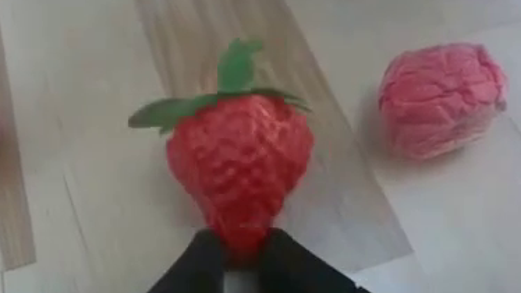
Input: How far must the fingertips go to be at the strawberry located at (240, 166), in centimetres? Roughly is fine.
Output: 2
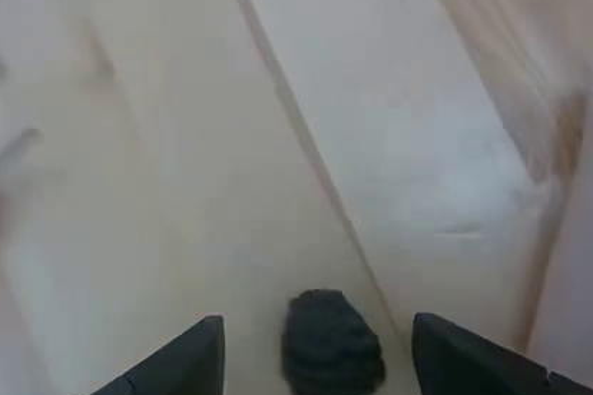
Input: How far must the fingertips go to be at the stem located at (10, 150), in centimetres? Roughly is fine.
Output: 10
